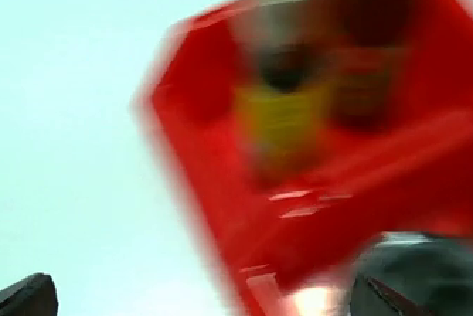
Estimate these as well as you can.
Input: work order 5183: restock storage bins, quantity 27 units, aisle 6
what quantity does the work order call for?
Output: 27 units
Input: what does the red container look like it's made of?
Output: it looks like shiny plastic.
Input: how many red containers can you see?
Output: just one
Input: How far should I advance the hand so its fingertips are level with the red plastic bin located at (452, 114)?
Output: 0.133 meters.
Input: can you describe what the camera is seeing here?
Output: it's a blurry close view of a red container on a pale, whitish surface, with a couple of bottle- or jar-like items inside it, one with a yellow section. dark shapes that look like gripper fingers show at the bottom corners.
